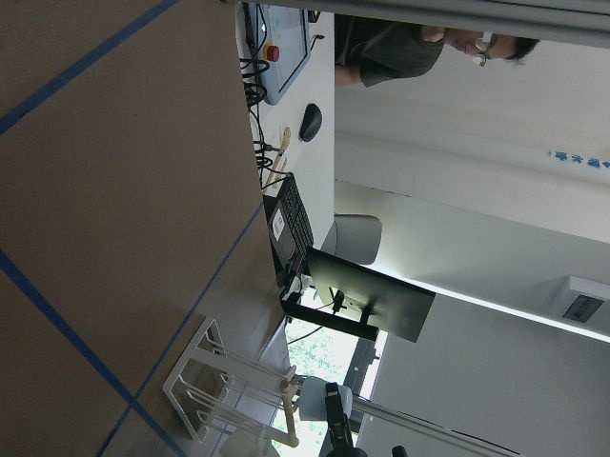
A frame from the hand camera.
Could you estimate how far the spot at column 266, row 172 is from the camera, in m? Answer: About 1.069 m.
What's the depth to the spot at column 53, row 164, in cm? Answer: 37.5 cm from the camera.
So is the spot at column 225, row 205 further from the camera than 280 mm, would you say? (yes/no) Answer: Yes
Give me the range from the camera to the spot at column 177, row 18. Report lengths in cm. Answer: About 47.5 cm from the camera.
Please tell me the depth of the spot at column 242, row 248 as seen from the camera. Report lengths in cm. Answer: Maybe 79.1 cm.
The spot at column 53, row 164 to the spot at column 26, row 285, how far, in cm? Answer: Looks like 10.6 cm.
